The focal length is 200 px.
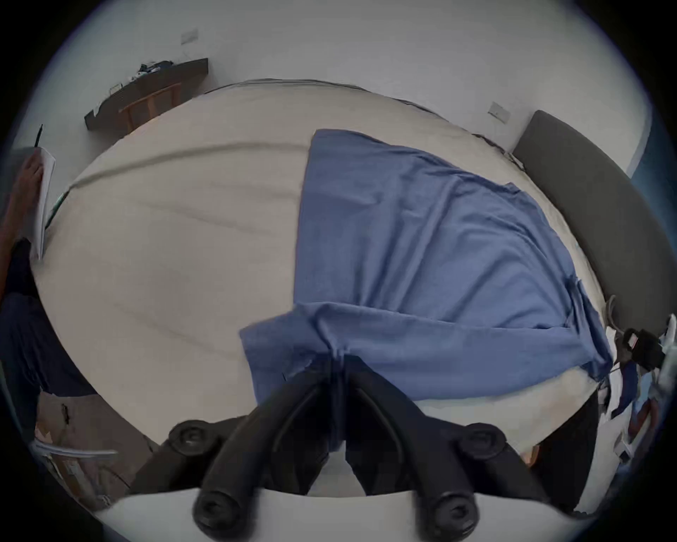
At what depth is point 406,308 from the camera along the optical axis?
5.80 inches

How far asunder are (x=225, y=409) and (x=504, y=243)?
35.7cm

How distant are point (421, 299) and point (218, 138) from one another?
396 mm

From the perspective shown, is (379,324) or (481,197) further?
(481,197)

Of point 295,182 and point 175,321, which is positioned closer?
point 175,321

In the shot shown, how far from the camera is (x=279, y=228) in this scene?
17.0 cm

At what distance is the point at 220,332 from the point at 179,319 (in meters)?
0.036

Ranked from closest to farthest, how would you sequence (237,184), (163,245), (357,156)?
(163,245) < (237,184) < (357,156)

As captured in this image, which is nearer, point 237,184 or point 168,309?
point 168,309

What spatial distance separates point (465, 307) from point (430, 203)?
0.466 ft

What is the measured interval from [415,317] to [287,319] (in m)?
0.091

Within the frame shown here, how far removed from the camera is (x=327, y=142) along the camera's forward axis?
28.2 cm

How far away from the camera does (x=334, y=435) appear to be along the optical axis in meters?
0.085

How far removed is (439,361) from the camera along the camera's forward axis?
0.405ft

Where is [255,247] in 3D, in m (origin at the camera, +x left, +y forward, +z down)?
(0.069, 0.155, -0.020)

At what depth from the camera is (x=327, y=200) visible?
0.200m

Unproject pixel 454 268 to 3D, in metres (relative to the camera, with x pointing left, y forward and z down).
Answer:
(-0.115, 0.178, -0.004)

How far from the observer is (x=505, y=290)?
0.575 ft

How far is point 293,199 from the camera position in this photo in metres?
0.194

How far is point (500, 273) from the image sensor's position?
0.614ft

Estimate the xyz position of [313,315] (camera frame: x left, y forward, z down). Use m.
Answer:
(0.017, 0.130, 0.029)

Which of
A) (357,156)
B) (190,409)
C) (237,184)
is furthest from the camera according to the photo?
(357,156)

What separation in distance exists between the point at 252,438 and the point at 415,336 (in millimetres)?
117
